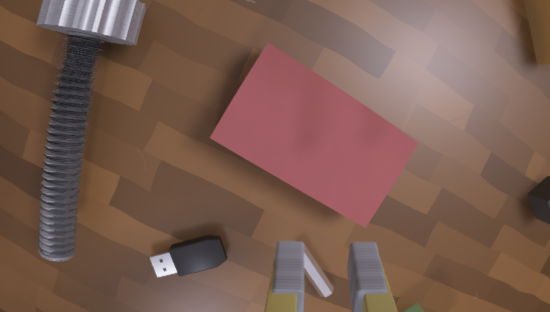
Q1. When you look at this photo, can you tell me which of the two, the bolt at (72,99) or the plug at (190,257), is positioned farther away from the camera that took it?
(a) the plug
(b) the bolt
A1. (a) the plug

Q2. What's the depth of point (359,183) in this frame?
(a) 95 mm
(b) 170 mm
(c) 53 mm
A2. (b) 170 mm

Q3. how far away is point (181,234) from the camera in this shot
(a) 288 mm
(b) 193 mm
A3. (b) 193 mm

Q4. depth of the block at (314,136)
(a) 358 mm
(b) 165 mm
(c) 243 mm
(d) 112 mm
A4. (b) 165 mm

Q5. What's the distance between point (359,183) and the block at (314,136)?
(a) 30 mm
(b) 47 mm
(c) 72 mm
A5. (a) 30 mm

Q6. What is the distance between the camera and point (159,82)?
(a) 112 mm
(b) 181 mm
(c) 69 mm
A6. (b) 181 mm

